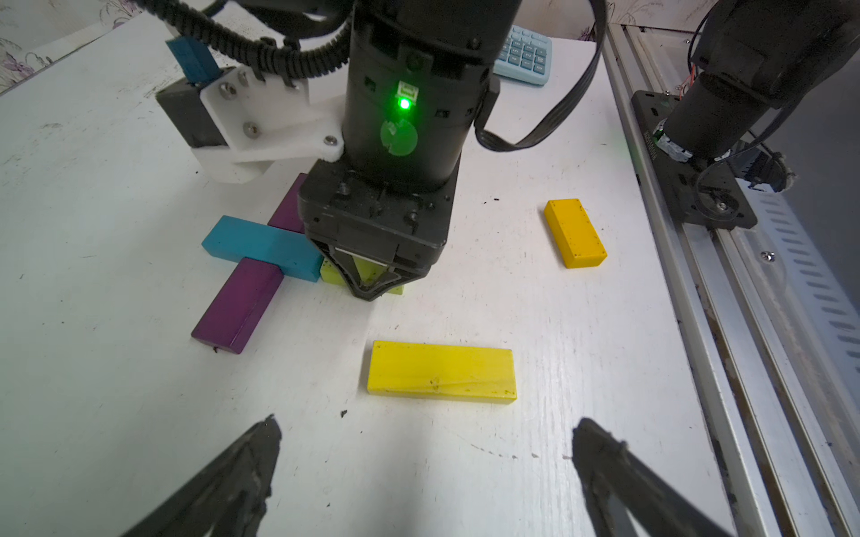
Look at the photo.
Not the length, the width: how wide is the blue block located at (237, 239)? -> That'd be about 2.7cm.
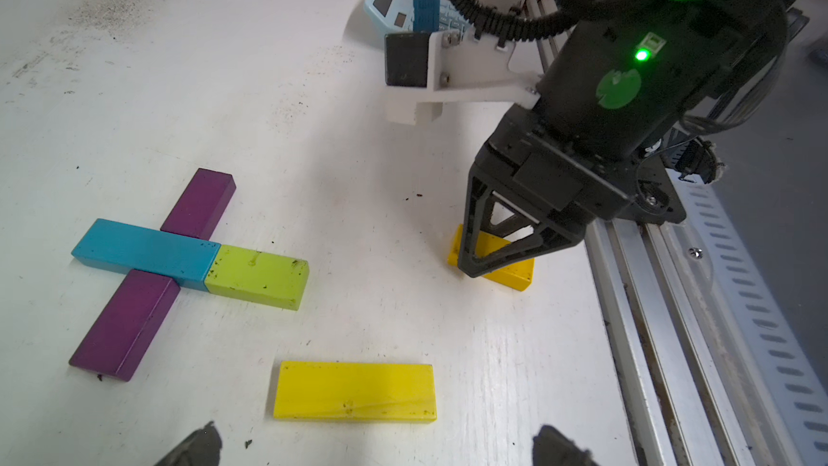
Not the length, the width: how wide is the purple bar located at (196, 212)? -> That'd be about 3.2cm.
